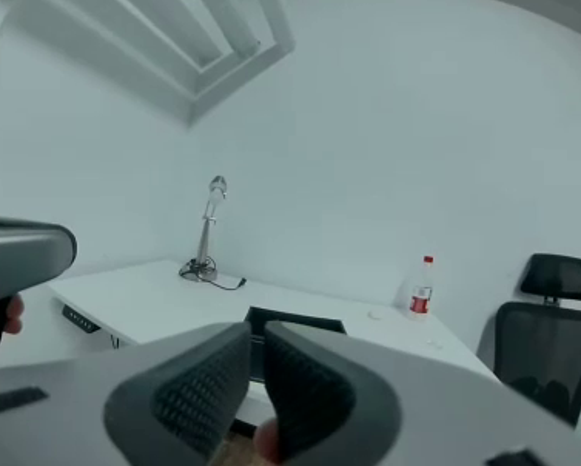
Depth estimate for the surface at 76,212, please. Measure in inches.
I'd estimate 23.1 in.
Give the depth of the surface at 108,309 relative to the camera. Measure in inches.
Close to 19.0 in.
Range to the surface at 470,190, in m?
It's 0.852 m away.
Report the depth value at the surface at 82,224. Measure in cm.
Roughly 61.8 cm from the viewpoint.
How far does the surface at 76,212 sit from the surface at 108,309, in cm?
That's roughly 38.4 cm.
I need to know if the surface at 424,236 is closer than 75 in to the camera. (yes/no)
yes
